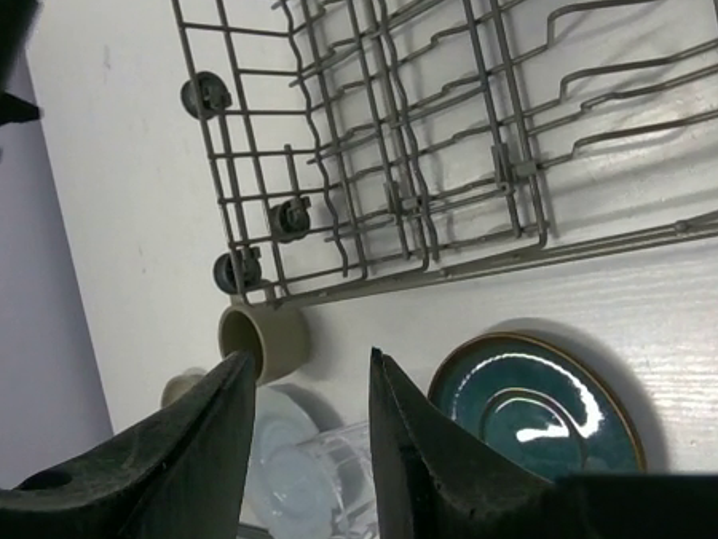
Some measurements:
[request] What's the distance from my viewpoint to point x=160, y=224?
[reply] About 660 millimetres from the camera.
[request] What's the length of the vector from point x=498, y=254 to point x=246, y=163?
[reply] Around 254 millimetres, point to point.
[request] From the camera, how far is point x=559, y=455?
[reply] That's 356 millimetres.
